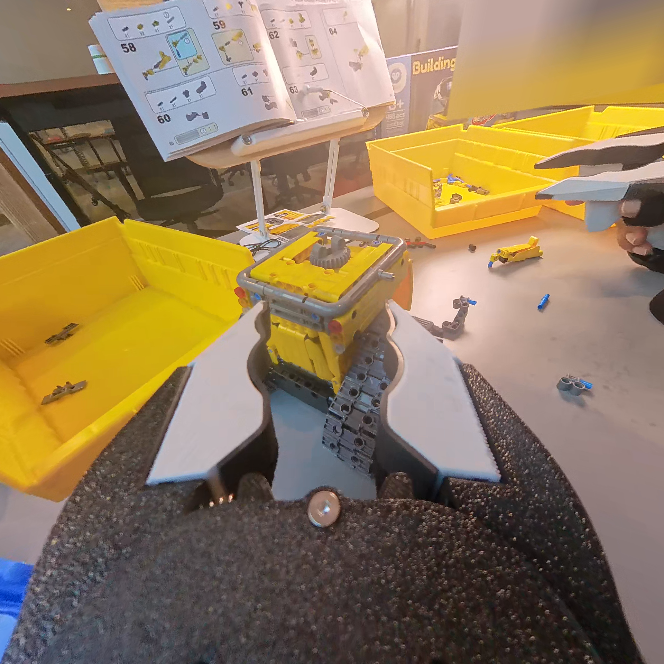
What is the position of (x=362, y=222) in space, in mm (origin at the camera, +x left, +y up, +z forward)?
(-57, 202, 515)

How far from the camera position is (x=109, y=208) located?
252.5cm

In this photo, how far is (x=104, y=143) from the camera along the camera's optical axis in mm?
1989

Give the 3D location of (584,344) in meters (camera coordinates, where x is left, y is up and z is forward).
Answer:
(-0.228, -0.011, 0.251)

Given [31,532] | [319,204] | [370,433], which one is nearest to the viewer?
[370,433]

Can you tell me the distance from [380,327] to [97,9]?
3987 millimetres

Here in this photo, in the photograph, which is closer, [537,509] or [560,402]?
[537,509]

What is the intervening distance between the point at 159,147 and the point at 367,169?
561mm

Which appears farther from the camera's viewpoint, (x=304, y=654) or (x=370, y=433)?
(x=370, y=433)

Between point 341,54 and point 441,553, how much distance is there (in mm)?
548

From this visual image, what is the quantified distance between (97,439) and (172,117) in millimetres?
325

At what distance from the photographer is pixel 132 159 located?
71.03 inches

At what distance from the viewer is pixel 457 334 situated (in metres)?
0.280

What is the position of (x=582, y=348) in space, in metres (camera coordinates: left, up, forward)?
(-0.224, -0.014, 0.248)

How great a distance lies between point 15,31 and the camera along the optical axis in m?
2.165

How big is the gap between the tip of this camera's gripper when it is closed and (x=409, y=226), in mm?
397

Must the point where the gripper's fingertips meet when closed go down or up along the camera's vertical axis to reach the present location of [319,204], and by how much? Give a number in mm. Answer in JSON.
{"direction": "up", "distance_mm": 279}

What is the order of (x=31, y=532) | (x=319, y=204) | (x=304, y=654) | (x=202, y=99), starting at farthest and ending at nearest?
1. (x=319, y=204)
2. (x=202, y=99)
3. (x=31, y=532)
4. (x=304, y=654)

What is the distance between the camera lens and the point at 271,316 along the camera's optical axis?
0.191 meters

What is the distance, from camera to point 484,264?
0.369 m

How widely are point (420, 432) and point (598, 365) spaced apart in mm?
257

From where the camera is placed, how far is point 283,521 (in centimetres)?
5.0

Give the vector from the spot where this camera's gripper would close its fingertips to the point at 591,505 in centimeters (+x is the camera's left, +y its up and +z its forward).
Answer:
(-15.3, -11.6, 1.1)

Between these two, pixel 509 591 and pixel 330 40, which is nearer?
pixel 509 591

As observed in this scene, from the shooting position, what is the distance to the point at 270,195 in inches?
92.12

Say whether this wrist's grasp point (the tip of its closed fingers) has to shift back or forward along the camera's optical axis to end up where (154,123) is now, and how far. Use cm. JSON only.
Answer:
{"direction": "forward", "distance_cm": 14.5}

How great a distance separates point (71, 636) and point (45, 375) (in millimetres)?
386
